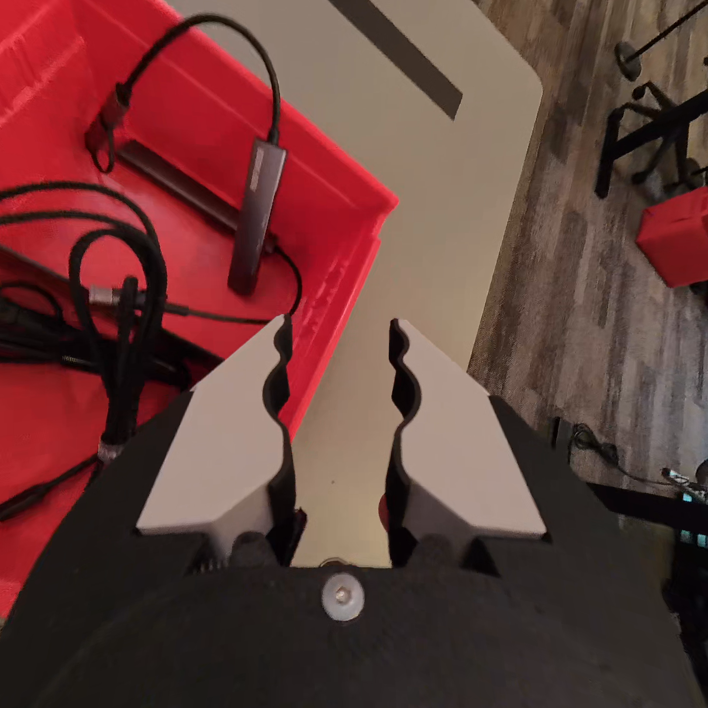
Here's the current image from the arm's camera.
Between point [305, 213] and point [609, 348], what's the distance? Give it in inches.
Roughly 79.0 inches.
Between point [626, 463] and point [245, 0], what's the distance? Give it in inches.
Roughly 85.2 inches.
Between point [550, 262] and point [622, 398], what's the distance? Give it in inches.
Roughly 30.6 inches.
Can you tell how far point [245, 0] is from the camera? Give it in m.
About 0.314 metres.
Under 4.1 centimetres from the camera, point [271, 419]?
nope
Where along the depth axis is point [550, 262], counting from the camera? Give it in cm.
Depth: 165.1 centimetres.
